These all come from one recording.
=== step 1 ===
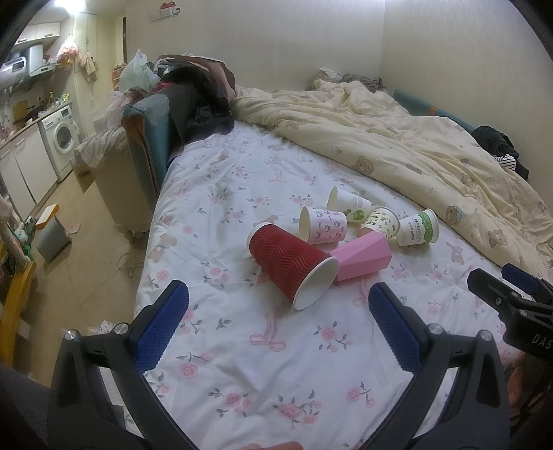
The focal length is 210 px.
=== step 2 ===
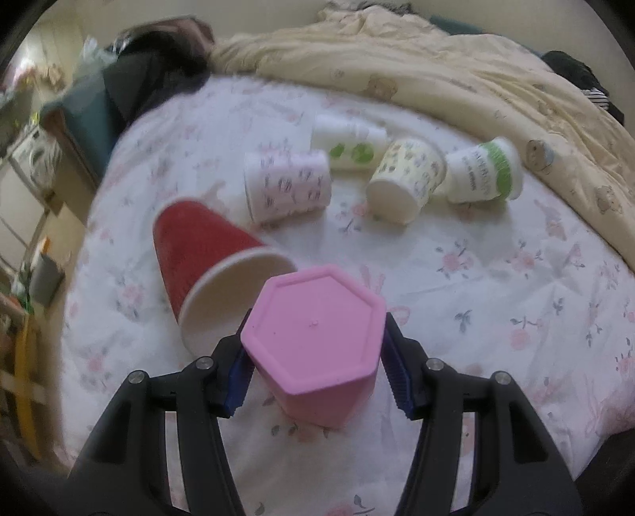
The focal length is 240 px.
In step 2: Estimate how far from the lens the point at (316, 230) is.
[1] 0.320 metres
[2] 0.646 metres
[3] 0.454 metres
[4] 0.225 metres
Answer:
4
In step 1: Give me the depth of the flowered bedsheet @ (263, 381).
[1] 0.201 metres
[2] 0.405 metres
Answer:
1
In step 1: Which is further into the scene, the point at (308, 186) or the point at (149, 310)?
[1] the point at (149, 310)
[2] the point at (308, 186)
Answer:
2
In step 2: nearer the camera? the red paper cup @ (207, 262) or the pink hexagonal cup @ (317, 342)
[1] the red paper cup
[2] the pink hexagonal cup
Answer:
2
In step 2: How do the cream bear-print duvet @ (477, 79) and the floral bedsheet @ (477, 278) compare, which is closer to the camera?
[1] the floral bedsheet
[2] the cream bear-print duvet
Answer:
1
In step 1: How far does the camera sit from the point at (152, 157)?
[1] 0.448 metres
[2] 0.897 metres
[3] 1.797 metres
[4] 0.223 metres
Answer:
1
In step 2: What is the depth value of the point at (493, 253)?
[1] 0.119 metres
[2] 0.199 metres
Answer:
2
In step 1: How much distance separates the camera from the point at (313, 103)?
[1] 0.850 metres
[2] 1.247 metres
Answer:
1
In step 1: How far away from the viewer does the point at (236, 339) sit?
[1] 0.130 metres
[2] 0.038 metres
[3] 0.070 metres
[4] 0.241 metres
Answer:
4
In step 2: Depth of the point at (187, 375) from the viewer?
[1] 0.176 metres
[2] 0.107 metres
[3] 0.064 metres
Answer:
3
